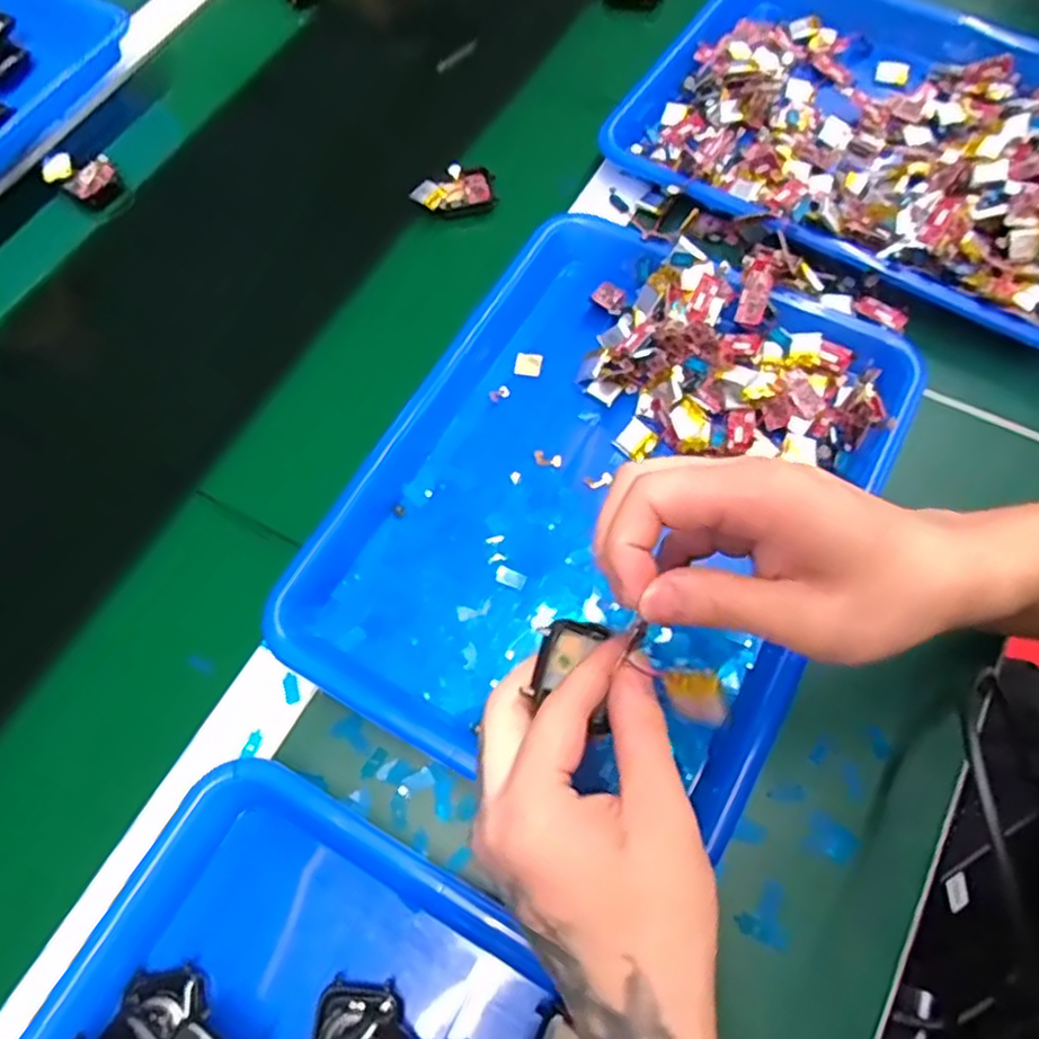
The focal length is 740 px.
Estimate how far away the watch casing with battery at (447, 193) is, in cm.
53.6
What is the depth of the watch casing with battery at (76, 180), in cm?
56.2
